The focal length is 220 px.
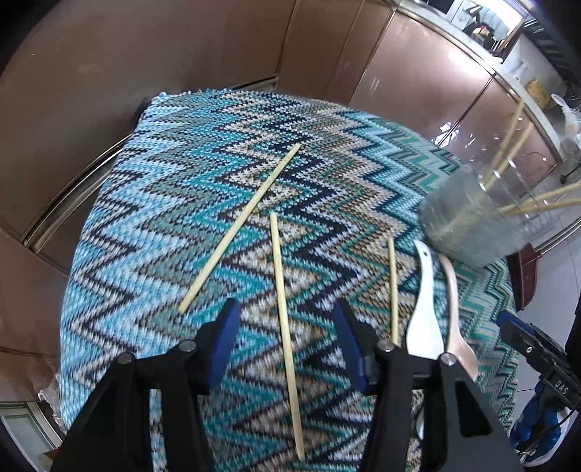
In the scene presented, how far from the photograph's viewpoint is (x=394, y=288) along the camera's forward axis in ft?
0.580

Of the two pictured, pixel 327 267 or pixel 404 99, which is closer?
pixel 327 267

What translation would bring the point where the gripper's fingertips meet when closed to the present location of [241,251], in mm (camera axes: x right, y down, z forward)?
(-35, -30, 35)

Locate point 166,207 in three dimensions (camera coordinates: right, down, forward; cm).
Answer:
(-10.1, -3.1, 16.7)

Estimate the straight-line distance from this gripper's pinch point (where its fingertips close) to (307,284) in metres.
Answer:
0.039

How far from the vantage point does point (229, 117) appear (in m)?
0.227

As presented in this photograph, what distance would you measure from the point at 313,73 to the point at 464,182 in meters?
0.548

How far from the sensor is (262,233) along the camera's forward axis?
0.576 feet

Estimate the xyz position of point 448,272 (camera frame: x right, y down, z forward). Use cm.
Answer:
(17.4, 3.0, 19.4)

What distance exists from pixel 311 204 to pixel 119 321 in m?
0.186

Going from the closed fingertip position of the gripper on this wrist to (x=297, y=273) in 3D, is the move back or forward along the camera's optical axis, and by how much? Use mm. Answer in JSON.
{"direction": "forward", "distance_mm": 38}

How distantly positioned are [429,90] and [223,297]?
999 mm

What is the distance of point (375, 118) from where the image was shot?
291 millimetres

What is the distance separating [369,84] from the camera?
0.744m

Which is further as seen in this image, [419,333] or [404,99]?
[404,99]

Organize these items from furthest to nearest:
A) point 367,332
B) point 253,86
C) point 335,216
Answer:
point 253,86
point 335,216
point 367,332

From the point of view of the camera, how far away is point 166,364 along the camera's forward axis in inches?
2.57

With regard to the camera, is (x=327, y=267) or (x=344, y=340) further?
(x=327, y=267)

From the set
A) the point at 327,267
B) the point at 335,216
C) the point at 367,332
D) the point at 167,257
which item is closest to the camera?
the point at 367,332

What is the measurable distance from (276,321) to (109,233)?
157mm

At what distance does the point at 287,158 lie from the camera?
21.1cm

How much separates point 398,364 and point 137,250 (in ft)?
0.598

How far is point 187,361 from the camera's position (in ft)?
0.231

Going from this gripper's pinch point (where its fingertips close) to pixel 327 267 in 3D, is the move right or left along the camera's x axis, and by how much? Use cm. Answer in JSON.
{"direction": "right", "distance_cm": 3.2}

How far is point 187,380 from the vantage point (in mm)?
60

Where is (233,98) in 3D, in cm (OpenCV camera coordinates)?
(-7.2, -19.4, 24.4)

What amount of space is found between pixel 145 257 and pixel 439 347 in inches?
10.20
